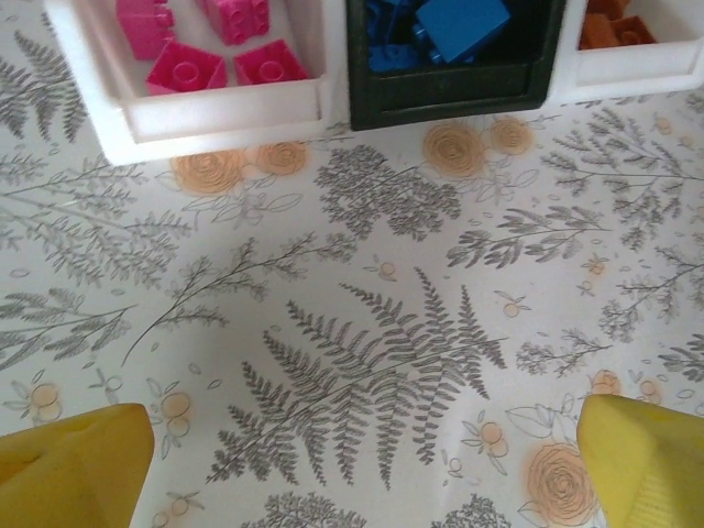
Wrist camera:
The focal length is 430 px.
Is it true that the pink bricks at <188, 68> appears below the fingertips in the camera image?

no

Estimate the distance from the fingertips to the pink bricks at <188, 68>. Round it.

0.21 meters

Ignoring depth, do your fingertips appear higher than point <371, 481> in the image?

yes

